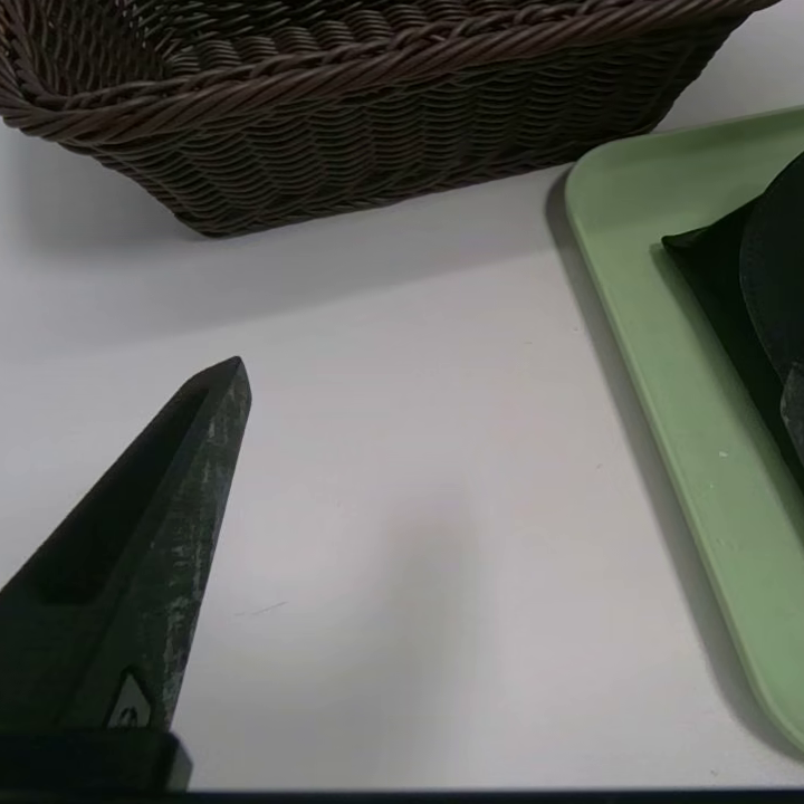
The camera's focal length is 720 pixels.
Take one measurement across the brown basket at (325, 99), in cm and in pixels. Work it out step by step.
Actual size ≈ 26.5 cm
Edges: (2, 118), (662, 118)
Size in pixels = 662 − 2 = 660 px
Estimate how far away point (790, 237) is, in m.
0.270
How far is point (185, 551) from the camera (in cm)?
9.2
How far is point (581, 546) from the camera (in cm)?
25.4
